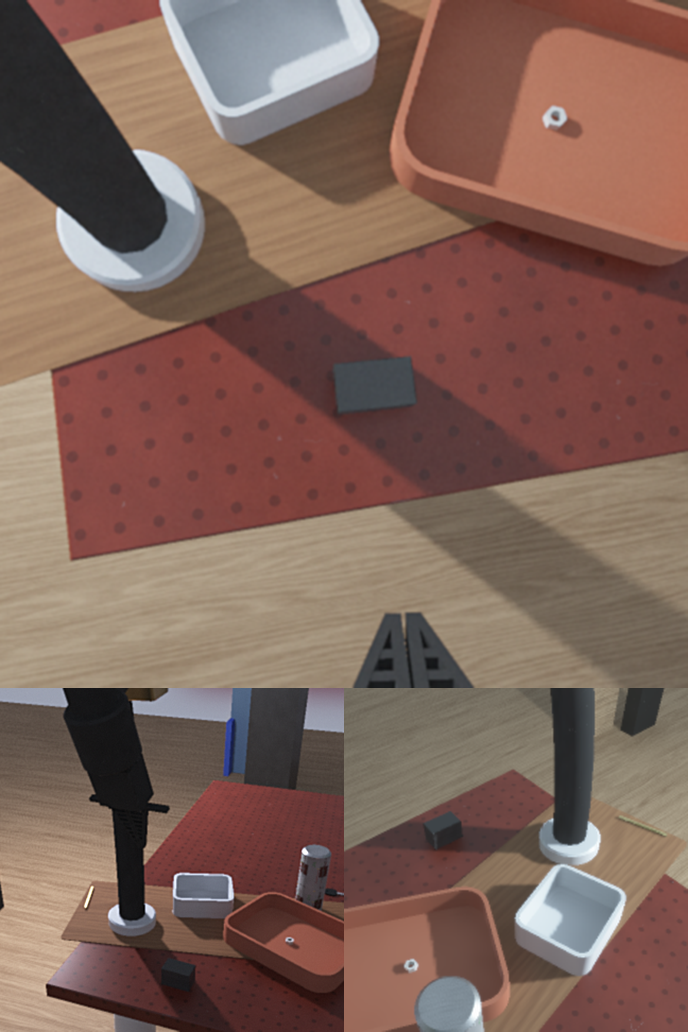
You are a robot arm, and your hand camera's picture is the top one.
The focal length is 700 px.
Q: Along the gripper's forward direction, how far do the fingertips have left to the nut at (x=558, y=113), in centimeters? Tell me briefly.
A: About 36.0 cm.
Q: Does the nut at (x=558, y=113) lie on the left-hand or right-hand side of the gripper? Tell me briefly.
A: Looks like right.
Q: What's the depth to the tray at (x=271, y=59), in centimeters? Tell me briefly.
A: Approximately 48.6 cm.
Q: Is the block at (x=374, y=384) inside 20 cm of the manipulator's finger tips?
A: no
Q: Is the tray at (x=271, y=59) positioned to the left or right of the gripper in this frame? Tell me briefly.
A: Hmm, left.
